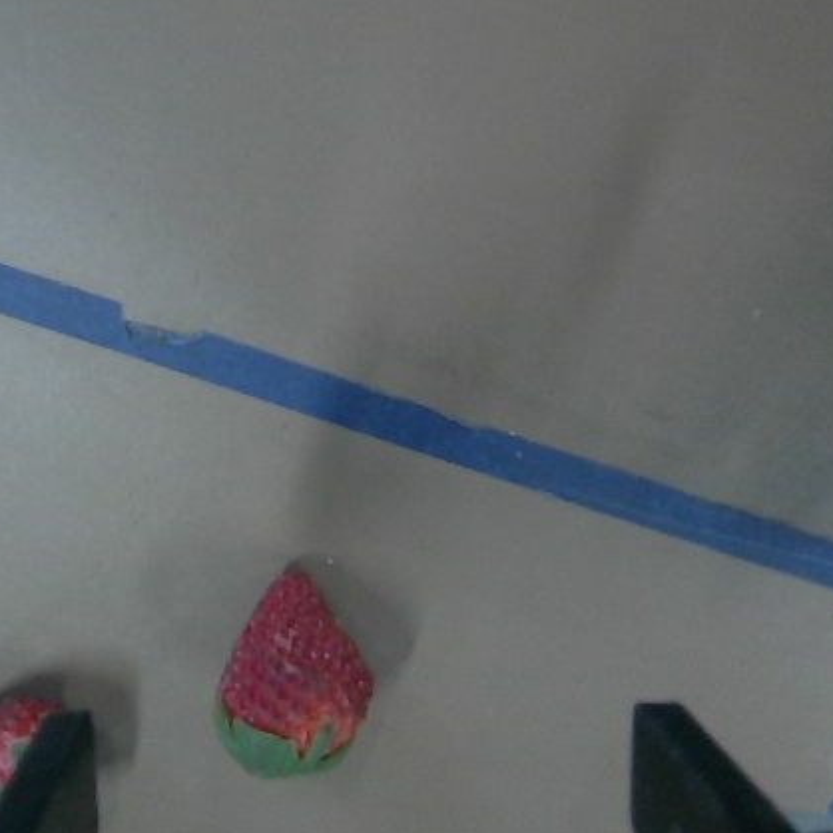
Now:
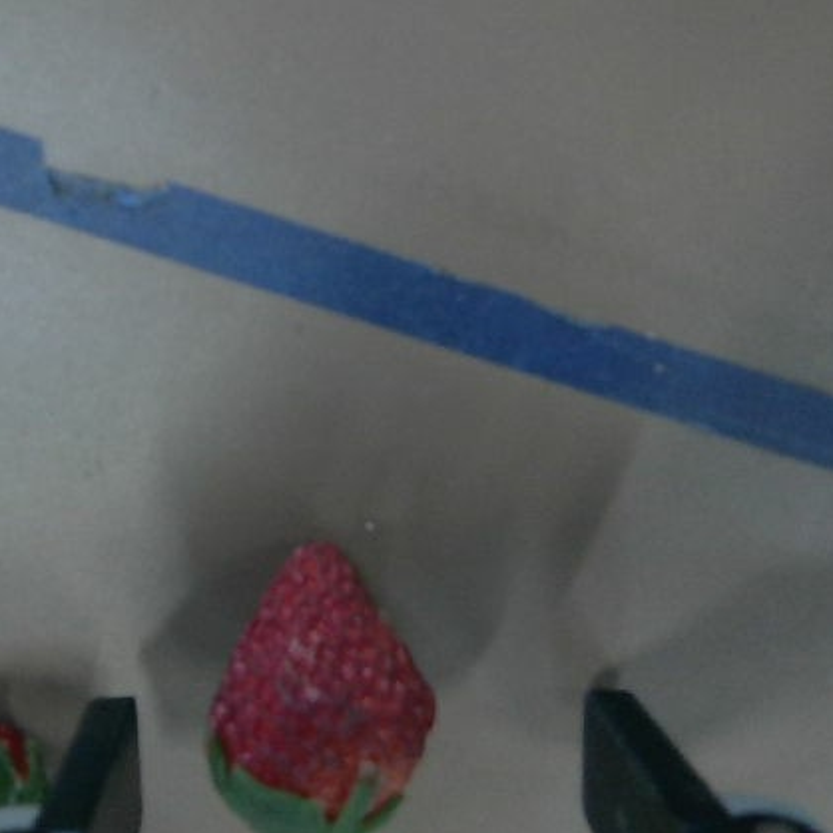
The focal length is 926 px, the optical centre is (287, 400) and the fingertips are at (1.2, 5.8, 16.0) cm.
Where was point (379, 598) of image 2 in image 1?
[335, 608]
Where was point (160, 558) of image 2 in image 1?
[182, 583]
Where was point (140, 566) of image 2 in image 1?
[168, 589]
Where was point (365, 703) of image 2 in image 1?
[326, 676]
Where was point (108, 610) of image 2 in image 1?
[144, 621]
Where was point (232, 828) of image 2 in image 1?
[229, 766]
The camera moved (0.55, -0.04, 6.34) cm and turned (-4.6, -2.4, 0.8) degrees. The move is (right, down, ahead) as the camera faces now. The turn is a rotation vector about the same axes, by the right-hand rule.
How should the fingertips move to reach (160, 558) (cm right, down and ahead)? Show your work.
Match in image 1: (182, 583)
Lens distortion: small
Without the rotation = (182, 583) rotated by (4.6, 2.4, -0.8) degrees = (224, 507)
Disparity in x = 224 - 160 = 64 px
Pixels from centre = 224 - 287 = -63 px
Depth = (focal length · move right - pixels from centre · move ahead) / disparity = (926 · 0.55 - (-63) · 6.34) / 64 = (509.3 - (-399.42)) / 64 = 908.72 / 64 = 14.2 cm
Right of the camera = (x - centre x) · depth / focal length = (160 - 287) · 14.2 / 926 = -1.9 cm
Down from the camera = (y - centre y) · depth / focal length = (558 - 400) · 14.2 / 926 = 2.4 cm
From the fingertips = (right, down, depth) - fingertips = (-1.9, 2.4, 14.2) - (1.2, 5.8, 16.0) = (-3.1, -3.4, -1.8) cm
Between the fingers? no
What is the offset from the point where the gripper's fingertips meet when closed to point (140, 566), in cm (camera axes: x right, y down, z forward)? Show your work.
Match in image 1: (168, 589)
Lens distortion: small
Without the rotation = (168, 589) rotated by (4.6, 2.4, -0.8) degrees = (211, 513)
Disparity in x = 211 - 140 = 71 px
Pixels from centre = 211 - 287 = -76 px
Depth = (focal length · move right - pixels from centre · move ahead) / disparity = (926 · 0.55 - (-76) · 6.34) / 71 = (509.3 - (-481.84)) / 71 = 991.14 / 71 = 14.0 cm
Right of the camera = (x - centre x) · depth / focal length = (140 - 287) · 14.0 / 926 = -2.2 cm
Down from the camera = (y - centre y) · depth / focal length = (566 - 400) · 14.0 / 926 = 2.5 cm
From the fingertips = (right, down, depth) - fingertips = (-2.2, 2.5, 14.0) - (1.2, 5.8, 16.0) = (-3.4, -3.3, -2.0) cm
Between the fingers? no
